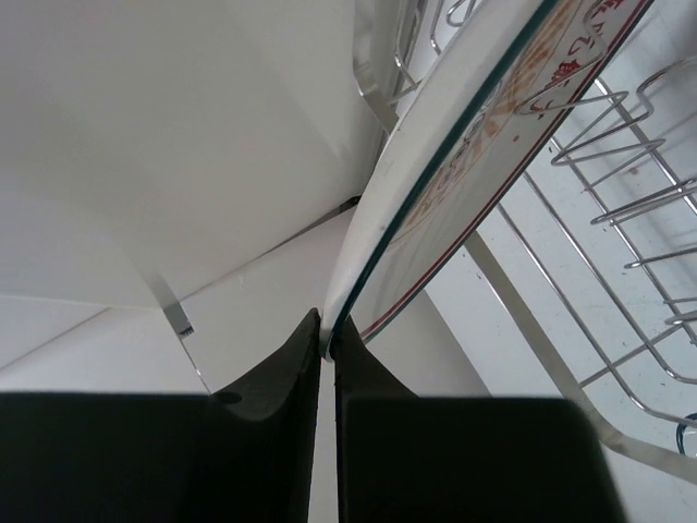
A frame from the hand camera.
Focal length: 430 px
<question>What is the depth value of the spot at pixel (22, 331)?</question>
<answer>77.7 cm</answer>
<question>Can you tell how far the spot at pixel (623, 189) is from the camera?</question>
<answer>29.0 cm</answer>
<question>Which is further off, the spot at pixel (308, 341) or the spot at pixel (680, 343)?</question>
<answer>the spot at pixel (680, 343)</answer>
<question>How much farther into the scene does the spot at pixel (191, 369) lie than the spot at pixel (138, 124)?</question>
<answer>57.3 cm</answer>
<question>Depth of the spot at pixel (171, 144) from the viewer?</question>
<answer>42.0 cm</answer>
